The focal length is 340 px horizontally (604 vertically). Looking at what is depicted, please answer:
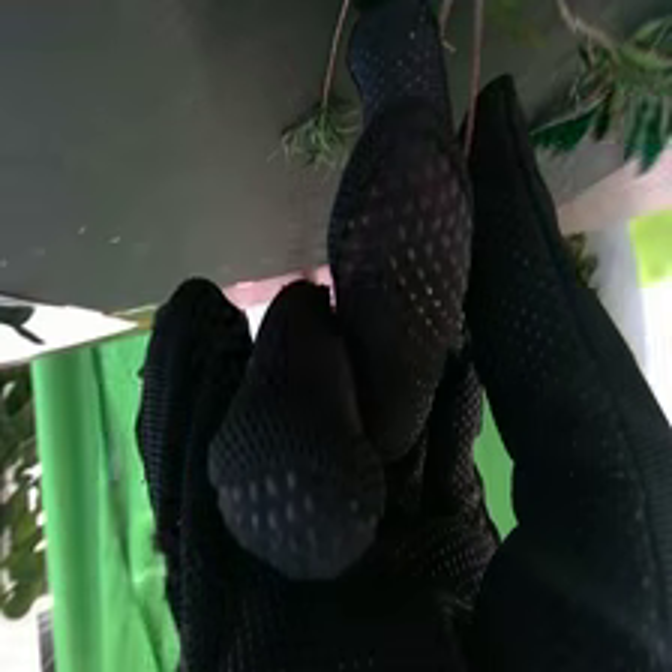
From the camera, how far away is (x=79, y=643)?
129.2cm

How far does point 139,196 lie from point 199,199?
27 millimetres

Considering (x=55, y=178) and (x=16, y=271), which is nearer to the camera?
(x=55, y=178)

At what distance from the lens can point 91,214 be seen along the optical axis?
158 mm

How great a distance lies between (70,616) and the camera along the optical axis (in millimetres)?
1243

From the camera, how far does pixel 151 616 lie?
1.38 metres

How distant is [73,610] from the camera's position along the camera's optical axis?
4.096 feet

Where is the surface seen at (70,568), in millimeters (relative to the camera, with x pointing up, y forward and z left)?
(-483, 1226, 982)

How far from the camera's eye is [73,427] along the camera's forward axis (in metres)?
1.22

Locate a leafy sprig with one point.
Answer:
(649, 109)

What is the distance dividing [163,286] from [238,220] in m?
0.12

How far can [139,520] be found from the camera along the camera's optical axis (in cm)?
133.7

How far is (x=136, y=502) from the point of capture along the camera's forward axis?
1.33 meters

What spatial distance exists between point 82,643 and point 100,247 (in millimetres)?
1568

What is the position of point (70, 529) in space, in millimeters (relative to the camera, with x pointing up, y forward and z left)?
(-399, 1216, 973)

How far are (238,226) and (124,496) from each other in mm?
1392
